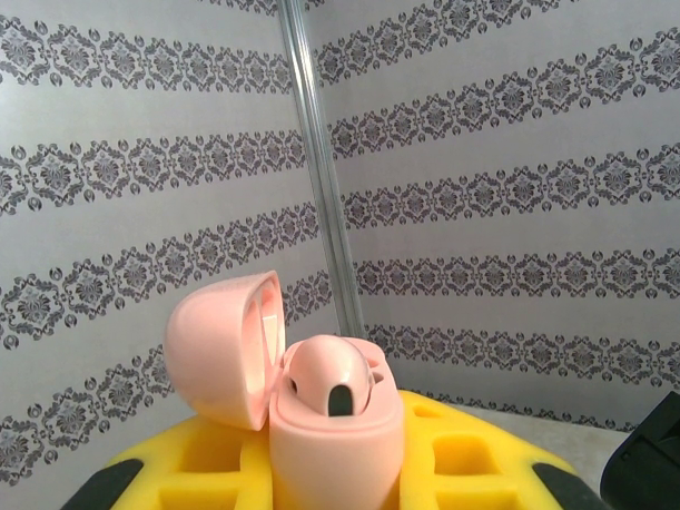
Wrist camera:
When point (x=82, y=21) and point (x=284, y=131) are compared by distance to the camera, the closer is point (x=82, y=21).
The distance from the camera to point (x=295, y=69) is 797 millimetres.
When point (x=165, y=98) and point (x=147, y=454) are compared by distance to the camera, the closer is point (x=147, y=454).
